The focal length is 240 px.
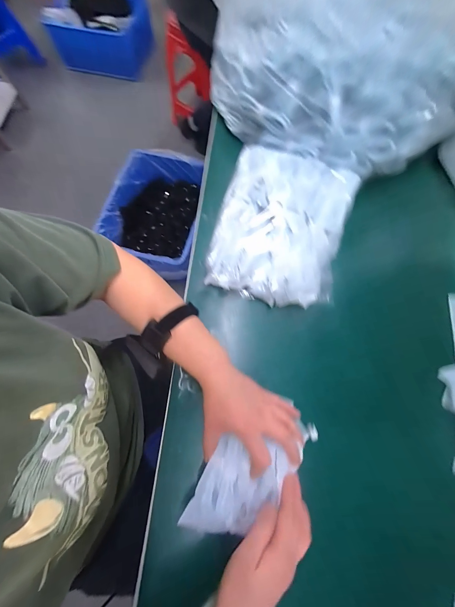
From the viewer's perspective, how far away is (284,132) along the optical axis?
0.444m

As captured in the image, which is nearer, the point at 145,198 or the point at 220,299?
the point at 220,299

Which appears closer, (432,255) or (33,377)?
(33,377)

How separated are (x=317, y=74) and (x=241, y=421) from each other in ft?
1.755

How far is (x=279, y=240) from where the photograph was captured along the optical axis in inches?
14.81

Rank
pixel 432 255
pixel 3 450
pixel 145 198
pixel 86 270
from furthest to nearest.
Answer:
1. pixel 145 198
2. pixel 432 255
3. pixel 86 270
4. pixel 3 450

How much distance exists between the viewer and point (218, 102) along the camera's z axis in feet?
1.612

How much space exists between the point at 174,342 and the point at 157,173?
1.140m

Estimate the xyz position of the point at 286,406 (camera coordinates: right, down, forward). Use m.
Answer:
(0.082, 0.142, 0.336)

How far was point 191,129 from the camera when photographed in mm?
1349

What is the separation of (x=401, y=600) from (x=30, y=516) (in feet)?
1.616

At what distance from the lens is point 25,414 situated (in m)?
0.203

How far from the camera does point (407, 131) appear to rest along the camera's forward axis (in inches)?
16.49

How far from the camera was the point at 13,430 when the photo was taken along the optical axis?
7.60 inches

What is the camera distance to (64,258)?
0.777 feet

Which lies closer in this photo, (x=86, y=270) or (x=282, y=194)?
(x=86, y=270)

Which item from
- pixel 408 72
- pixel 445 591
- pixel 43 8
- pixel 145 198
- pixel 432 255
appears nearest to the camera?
pixel 445 591

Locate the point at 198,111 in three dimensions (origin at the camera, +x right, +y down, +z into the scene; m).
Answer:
(-0.156, -1.033, 1.305)

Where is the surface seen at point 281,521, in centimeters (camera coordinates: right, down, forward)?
(6.1, 24.7, 27.5)

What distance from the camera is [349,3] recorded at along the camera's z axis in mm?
380

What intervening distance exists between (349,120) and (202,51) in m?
1.186

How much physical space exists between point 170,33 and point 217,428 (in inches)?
65.71

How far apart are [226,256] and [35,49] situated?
2281mm
